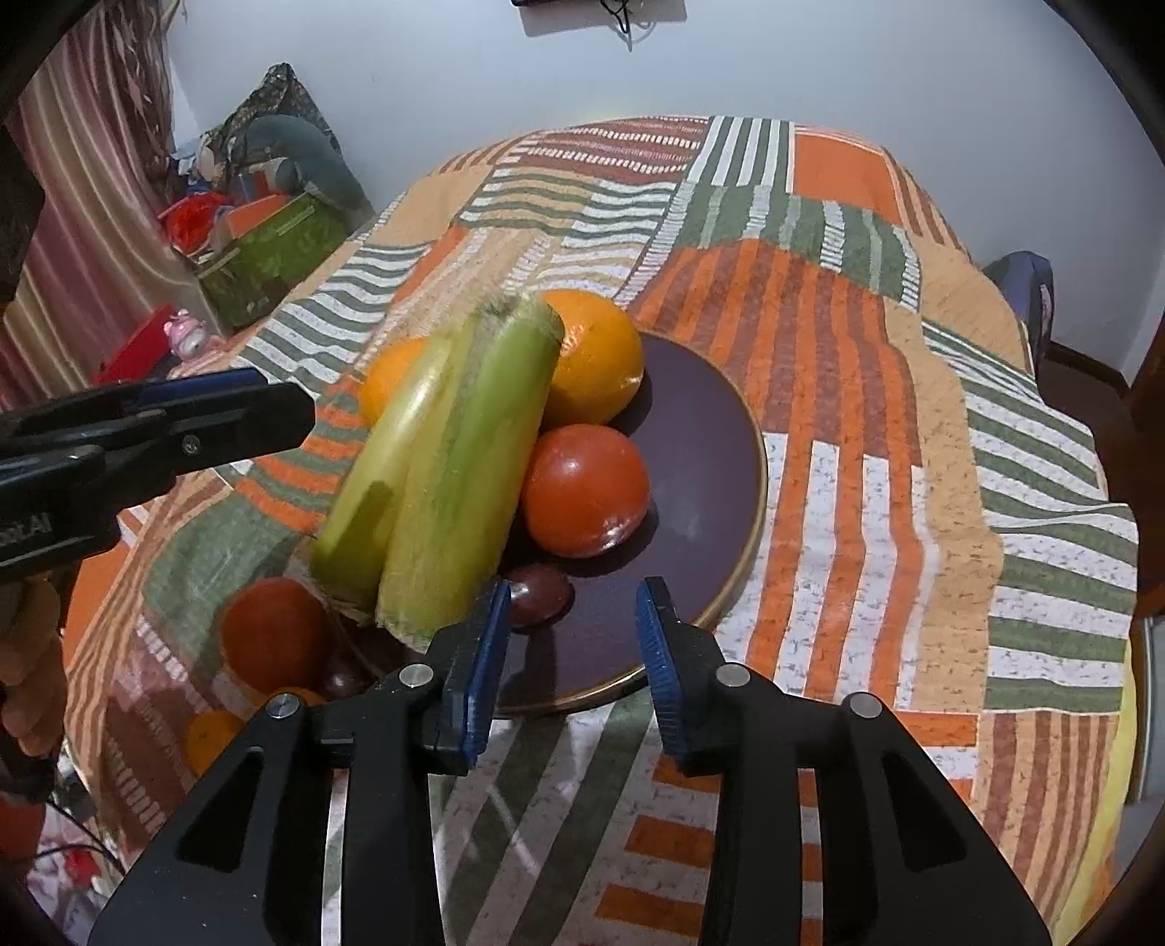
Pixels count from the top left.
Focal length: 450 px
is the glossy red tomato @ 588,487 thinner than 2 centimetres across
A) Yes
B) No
B)
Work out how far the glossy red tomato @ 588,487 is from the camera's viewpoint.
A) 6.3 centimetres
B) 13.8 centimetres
B)
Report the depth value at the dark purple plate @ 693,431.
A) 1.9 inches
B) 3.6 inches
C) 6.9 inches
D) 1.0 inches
C)
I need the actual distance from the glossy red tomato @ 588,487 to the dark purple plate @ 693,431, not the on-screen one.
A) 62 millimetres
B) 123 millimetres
A)
